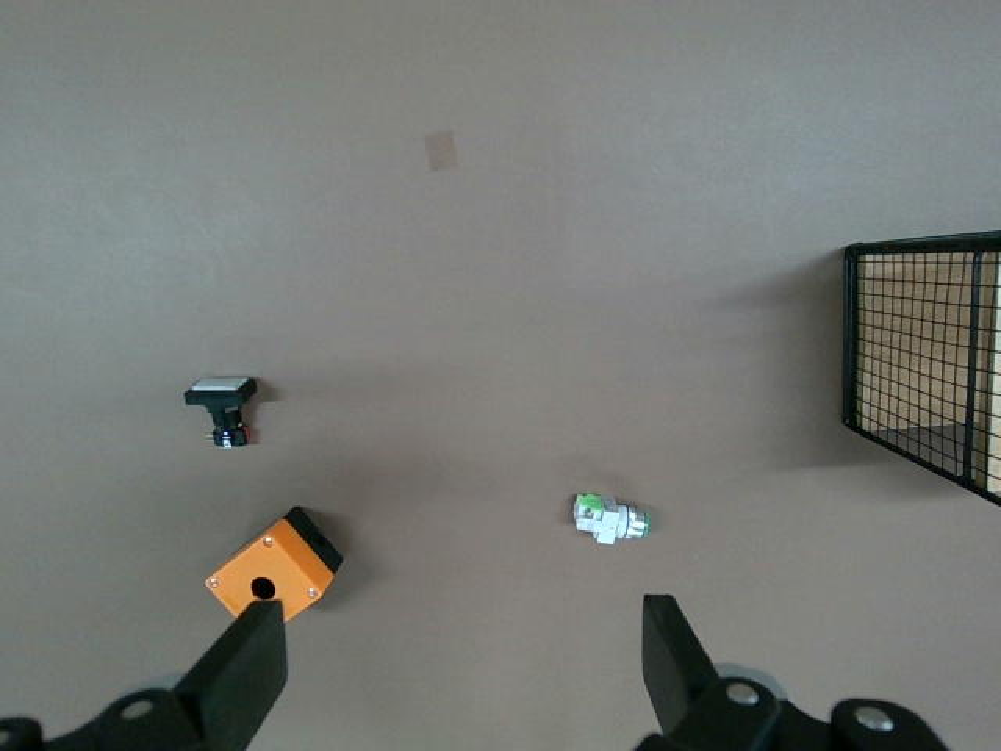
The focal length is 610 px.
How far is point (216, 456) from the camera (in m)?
0.563
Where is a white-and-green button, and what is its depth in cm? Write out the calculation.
Position in the image: (612, 518)
Edges: (572, 509), (646, 534)
Size in pixels = sqrt((646 - 572)^2 + (534 - 509)^2) = 78 px
Real size ≈ 7.0 cm
Depth = focal length * real size / size in pixels = 610 * 7.0 / 78 = 54.7 cm
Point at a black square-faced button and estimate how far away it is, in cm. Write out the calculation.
Position in the image: (221, 407)
Edges: (219, 377), (219, 446)
Size in pixels = 446 - 377 = 69 px
Real size ≈ 6.3 cm
Depth = focal length * real size / size in pixels = 610 * 6.3 / 69 = 55.7 cm
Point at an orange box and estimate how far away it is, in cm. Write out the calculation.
Position in the image: (274, 565)
Edges: (250, 541), (305, 609)
Size in pixels = sqrt((305 - 250)^2 + (609 - 541)^2) = 87 px
Real size ≈ 7.5 cm
Depth = focal length * real size / size in pixels = 610 * 7.5 / 87 = 52.6 cm
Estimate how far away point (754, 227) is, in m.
0.506
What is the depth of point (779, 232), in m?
0.506
